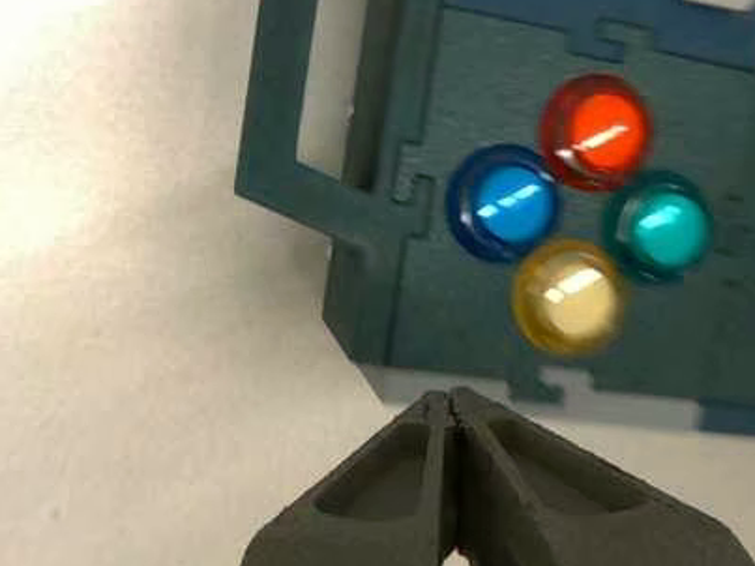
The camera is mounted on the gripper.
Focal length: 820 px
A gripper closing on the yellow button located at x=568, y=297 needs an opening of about 3.3 centimetres.
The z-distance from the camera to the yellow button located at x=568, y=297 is 23.9 centimetres.
